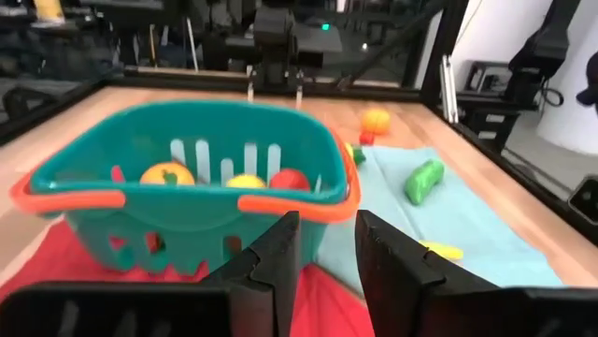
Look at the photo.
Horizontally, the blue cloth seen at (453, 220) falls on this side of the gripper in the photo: right
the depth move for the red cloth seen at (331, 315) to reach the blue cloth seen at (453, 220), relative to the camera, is farther
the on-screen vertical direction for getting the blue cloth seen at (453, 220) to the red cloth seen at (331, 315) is down
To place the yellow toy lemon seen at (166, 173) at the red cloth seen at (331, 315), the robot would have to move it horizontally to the right in the image.
